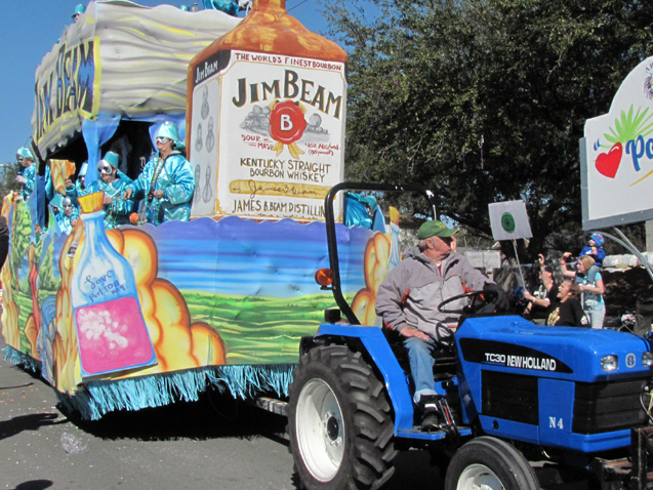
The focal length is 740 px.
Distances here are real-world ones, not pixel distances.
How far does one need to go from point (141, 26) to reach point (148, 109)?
2.79ft

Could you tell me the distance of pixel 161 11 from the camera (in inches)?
308

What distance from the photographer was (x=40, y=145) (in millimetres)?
9611

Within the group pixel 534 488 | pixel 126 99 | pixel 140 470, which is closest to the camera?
pixel 534 488

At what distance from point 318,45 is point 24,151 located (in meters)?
6.38

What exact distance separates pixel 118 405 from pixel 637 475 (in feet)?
13.7

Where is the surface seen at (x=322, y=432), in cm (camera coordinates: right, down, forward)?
(-3, 130, 514)

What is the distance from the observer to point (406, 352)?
183 inches

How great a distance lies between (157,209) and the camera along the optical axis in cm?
728

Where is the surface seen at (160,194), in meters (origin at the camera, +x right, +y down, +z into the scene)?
(-1.59, -0.49, 7.07)

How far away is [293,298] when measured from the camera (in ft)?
21.3

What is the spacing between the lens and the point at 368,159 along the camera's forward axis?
20.8 metres

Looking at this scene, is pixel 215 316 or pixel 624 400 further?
pixel 215 316

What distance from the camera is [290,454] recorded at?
20.6ft

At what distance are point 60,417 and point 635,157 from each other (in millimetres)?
6061

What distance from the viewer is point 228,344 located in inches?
246

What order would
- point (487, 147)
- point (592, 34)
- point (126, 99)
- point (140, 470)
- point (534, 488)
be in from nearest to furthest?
point (534, 488) → point (140, 470) → point (126, 99) → point (592, 34) → point (487, 147)

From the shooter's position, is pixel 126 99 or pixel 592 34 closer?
pixel 126 99

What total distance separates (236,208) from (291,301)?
949mm

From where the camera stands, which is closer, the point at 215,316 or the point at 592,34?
the point at 215,316

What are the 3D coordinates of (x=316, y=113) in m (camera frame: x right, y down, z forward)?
(-0.10, -1.22, 6.80)

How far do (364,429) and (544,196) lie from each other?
17788mm

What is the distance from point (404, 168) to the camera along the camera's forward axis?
17.9m
